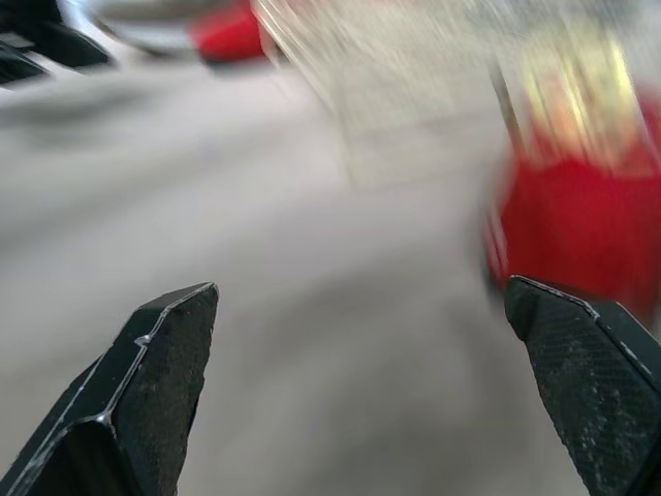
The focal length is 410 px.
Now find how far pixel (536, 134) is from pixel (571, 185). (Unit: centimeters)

Roughly 2.0 cm

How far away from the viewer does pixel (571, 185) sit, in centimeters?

Roughly 12.0 cm

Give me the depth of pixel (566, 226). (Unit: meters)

Roughly 0.121 m

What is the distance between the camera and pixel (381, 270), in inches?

Roughly 6.1 in

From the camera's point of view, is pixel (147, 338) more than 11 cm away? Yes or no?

No

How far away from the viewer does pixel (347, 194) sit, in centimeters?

Roughly 19.6 cm

